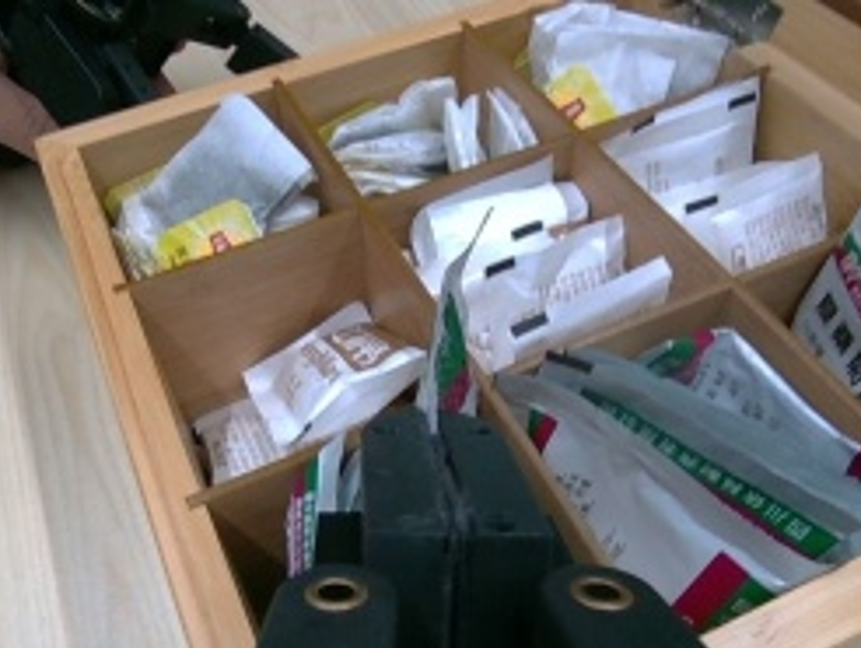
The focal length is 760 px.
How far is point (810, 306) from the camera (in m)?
0.197
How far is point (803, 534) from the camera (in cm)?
15.7
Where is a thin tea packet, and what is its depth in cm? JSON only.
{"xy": [341, 373], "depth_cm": 19.9}
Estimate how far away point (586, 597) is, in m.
0.072
